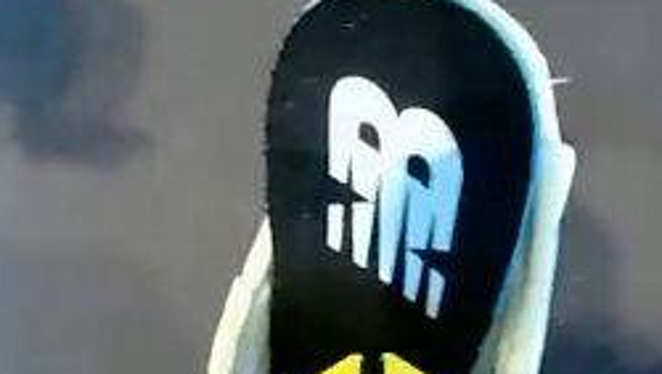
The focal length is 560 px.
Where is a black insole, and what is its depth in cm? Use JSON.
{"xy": [403, 78], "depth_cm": 10.4}
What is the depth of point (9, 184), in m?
0.254
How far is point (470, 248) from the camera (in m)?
0.115
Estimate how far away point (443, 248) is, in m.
0.117
